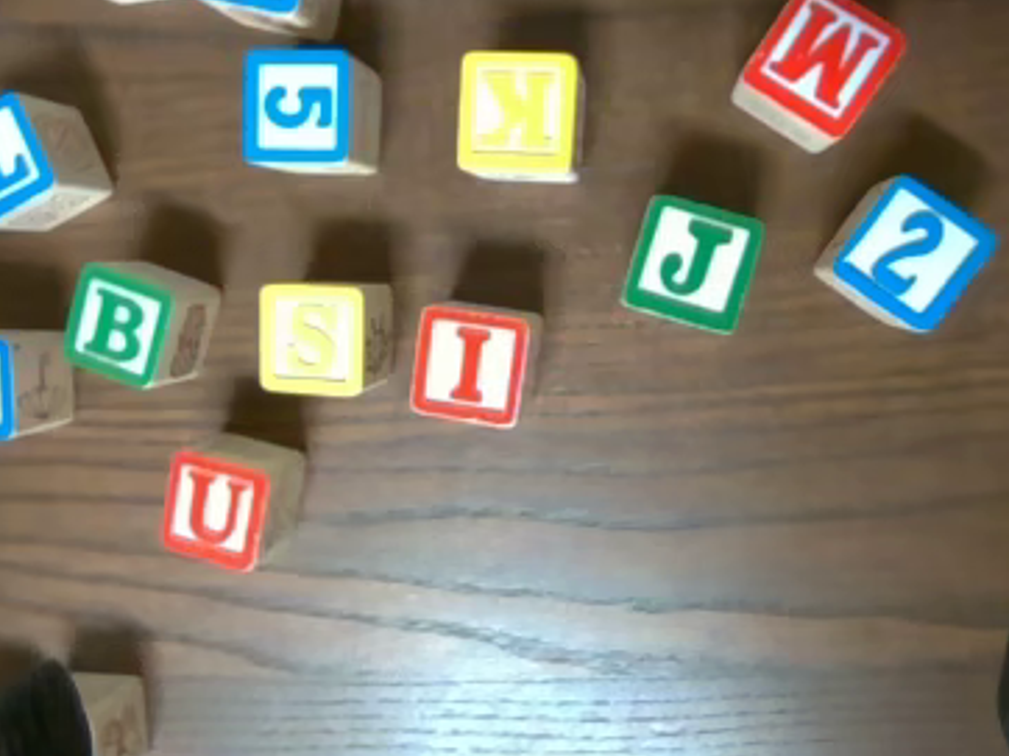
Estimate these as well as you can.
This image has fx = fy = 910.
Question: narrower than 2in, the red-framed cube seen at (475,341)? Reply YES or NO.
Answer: YES.

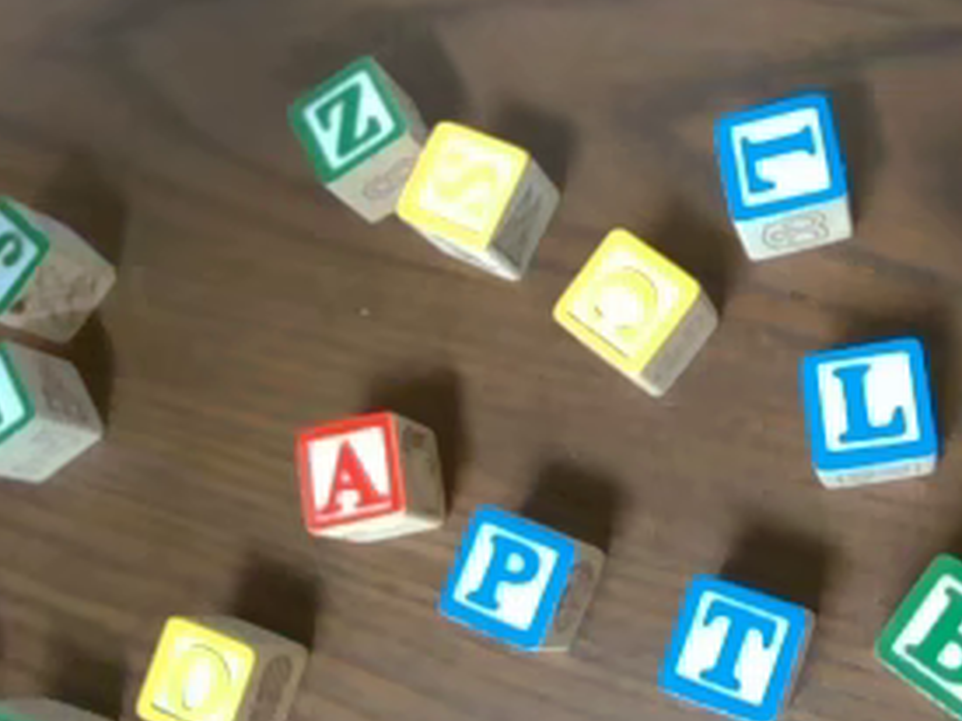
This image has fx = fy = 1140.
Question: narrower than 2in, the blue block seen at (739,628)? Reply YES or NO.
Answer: YES.

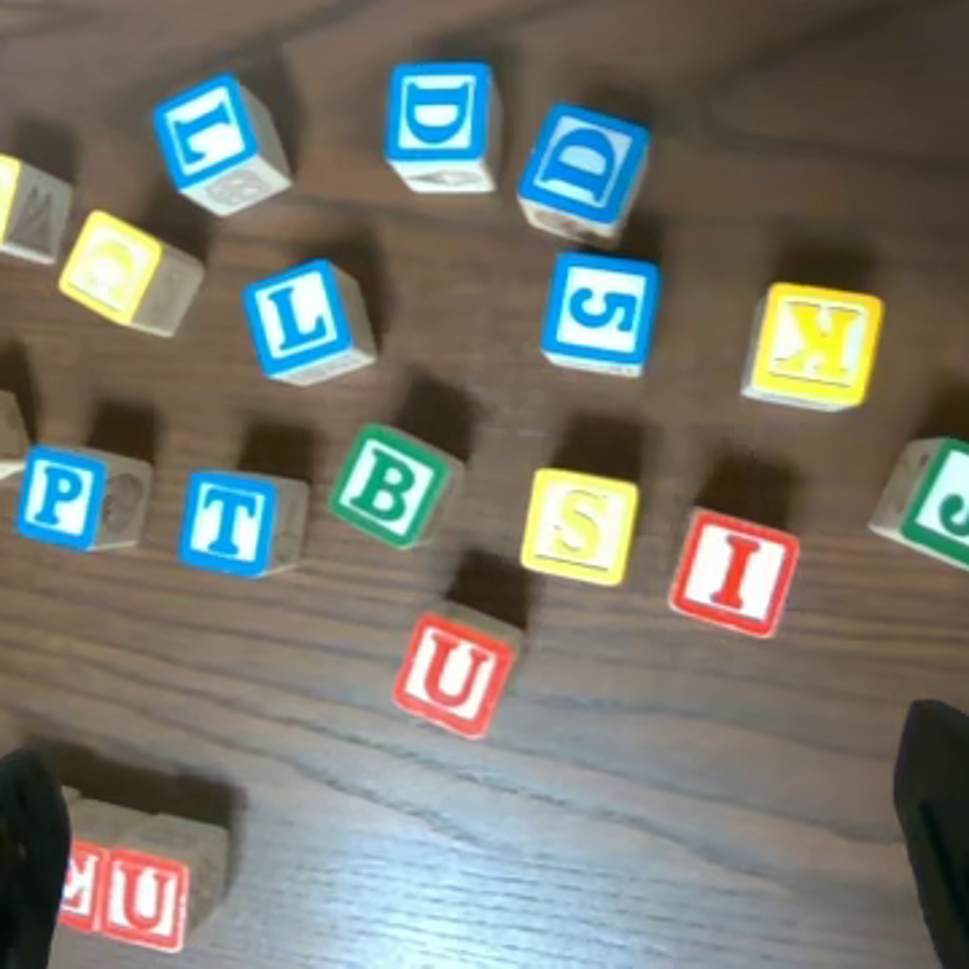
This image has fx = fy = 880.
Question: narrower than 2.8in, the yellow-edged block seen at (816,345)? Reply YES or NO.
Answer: YES.

